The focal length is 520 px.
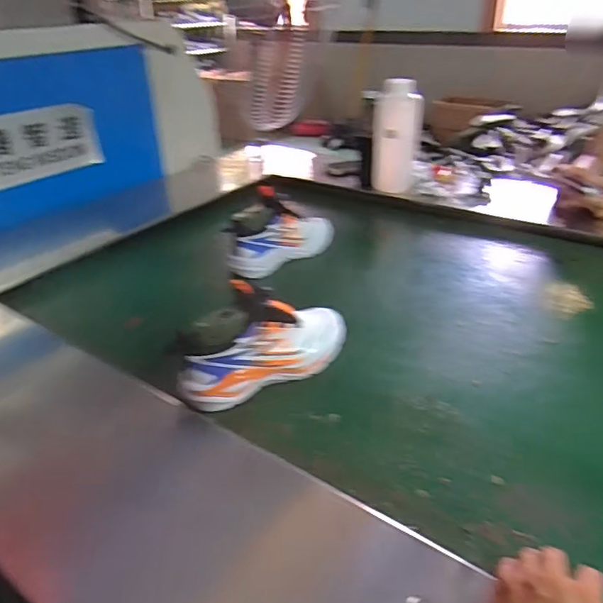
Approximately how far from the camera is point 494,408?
2.142ft

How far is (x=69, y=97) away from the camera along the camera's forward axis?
1222 millimetres

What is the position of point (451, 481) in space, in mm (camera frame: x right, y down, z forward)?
(162, 195, 560)

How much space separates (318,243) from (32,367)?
0.774m

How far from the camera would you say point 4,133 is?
107.1 centimetres

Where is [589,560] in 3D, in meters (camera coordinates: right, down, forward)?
(0.264, 0.237, 0.474)

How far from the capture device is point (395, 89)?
3.849 ft

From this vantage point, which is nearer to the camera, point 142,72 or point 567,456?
point 567,456

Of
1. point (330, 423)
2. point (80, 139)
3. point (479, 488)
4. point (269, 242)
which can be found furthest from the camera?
point (80, 139)

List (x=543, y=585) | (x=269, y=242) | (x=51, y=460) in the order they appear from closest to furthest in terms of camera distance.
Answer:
(x=543, y=585) < (x=269, y=242) < (x=51, y=460)

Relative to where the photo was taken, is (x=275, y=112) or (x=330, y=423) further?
(x=275, y=112)

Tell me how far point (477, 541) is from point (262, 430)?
0.262 metres

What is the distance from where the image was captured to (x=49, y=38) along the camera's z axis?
111.5cm

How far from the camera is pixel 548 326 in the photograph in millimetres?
838

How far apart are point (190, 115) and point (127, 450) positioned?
0.927m

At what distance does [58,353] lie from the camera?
4.221ft

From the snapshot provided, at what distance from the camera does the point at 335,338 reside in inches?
29.76

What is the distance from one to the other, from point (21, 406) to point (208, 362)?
863mm

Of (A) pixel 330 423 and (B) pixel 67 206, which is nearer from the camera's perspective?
(A) pixel 330 423

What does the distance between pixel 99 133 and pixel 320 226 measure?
660 millimetres

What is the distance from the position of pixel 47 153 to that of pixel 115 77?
270mm

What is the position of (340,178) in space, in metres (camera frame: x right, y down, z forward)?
(0.107, -0.341, 1.432)

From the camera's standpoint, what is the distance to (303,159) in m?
1.768
